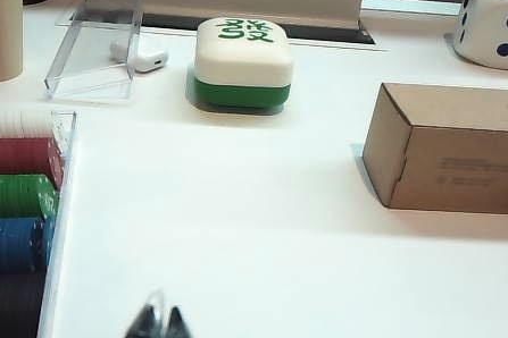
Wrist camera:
Given the gripper's current pointing direction, how far ahead of the fingertips is the box at 446,148?
(A) 0.223 metres
(B) 0.156 metres
-> A
The box at 446,148, left of the hand or right of it?
(A) right
(B) left
-> A
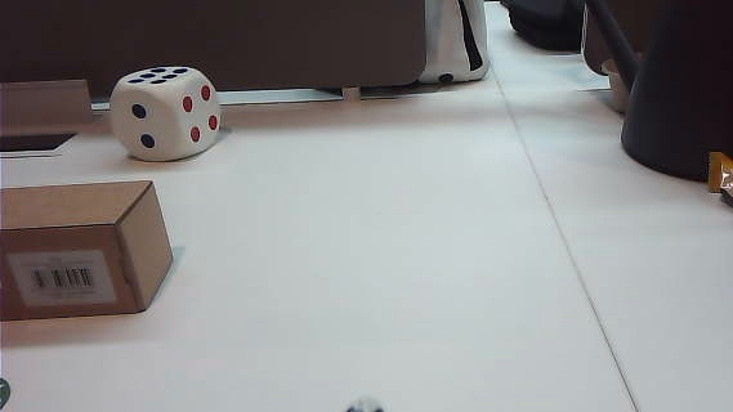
Given the gripper's current pointing direction, how far ahead of the fingertips is the box at 84,247?
(A) 0.224 metres
(B) 0.143 metres
(C) 0.352 metres
-> A
The box at 84,247, left of the hand or right of it?
(A) left
(B) right
-> A
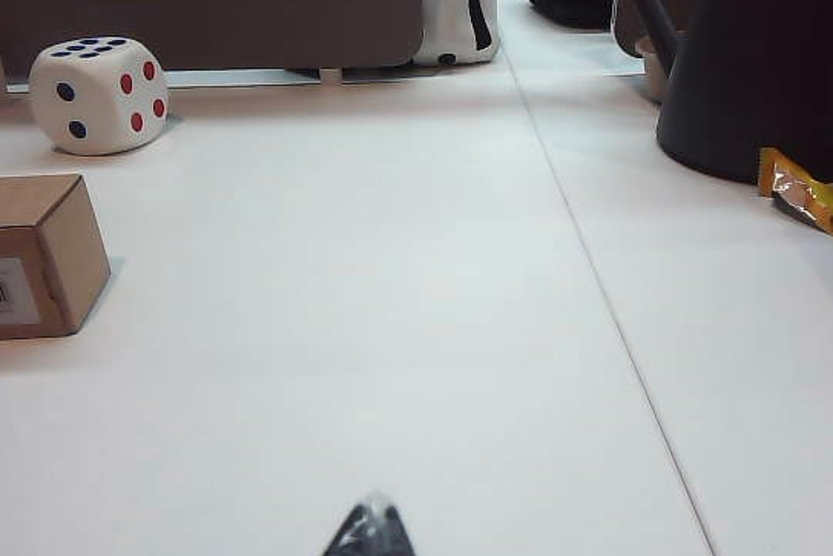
Given the gripper's current pointing direction, how far ahead of the fingertips is the box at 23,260?
(A) 0.228 metres
(B) 0.780 metres
(C) 0.422 metres
(D) 1.441 metres
-> A
The box, left of the hand or right of it?
(A) right
(B) left
-> B
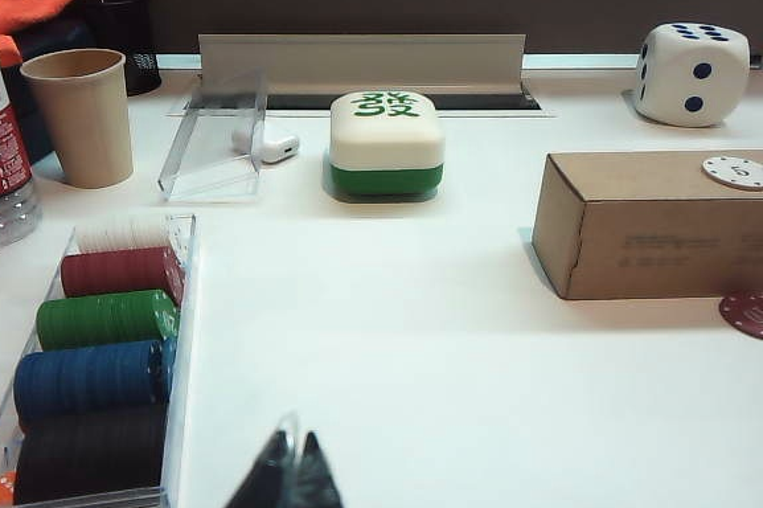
Given the gripper's current pointing direction, how far ahead of the fingertips is the box at 632,224?
(A) 0.923 metres
(B) 1.863 metres
(C) 0.227 metres
(D) 0.458 metres
-> C
The paper cup, left of the hand or right of it?
(A) left
(B) right
-> A
